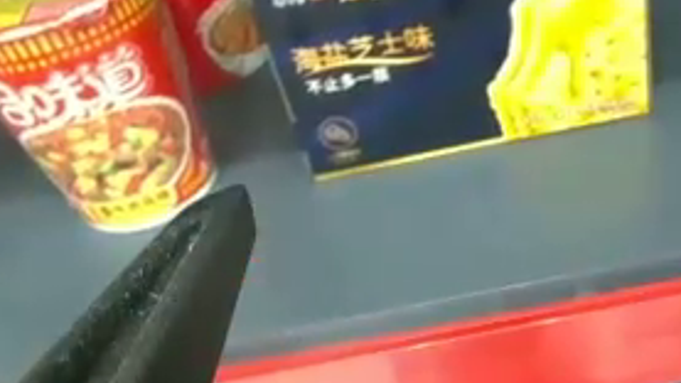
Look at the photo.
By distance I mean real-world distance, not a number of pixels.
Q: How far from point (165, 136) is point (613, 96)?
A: Around 0.193 m.
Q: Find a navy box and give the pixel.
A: (448, 13)
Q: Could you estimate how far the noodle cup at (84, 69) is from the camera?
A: Around 0.329 m.
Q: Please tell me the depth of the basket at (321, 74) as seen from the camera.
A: Basket not found.
